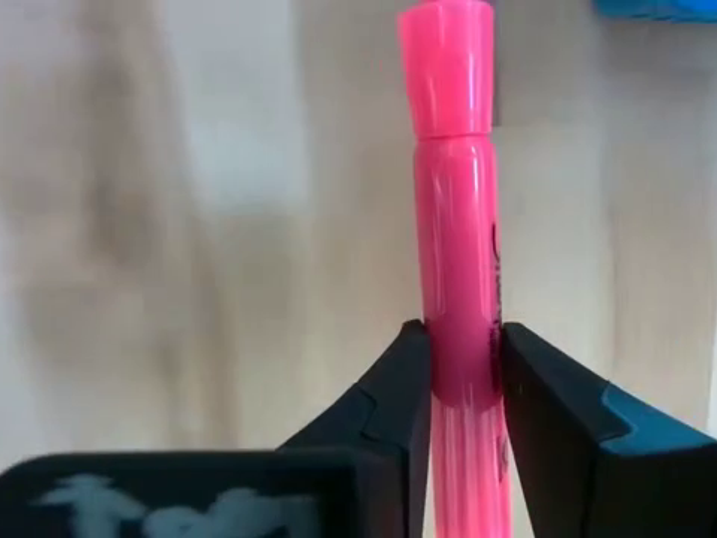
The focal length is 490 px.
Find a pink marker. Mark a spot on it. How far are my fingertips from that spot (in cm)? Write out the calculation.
Where the fingertips would meet: pixel (474, 348), depth ~ 10.9 cm
Pink marker: pixel (448, 24), depth ~ 9.6 cm
Forward = object depth - fingertip depth = 9.6 - 10.9 = -1.3 cm
Right of the fingertips ~ -0.6 cm
Down from the fingertips ~ -6.6 cm
Total distance = sqrt(forward**2 + right**2 + down**2) = sqrt((-1.3)**2 + (-0.6)**2 + (-6.6)**2) = 6.8 cm
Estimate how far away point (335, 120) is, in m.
0.15
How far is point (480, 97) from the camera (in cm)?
10.2
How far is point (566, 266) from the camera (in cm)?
17.0
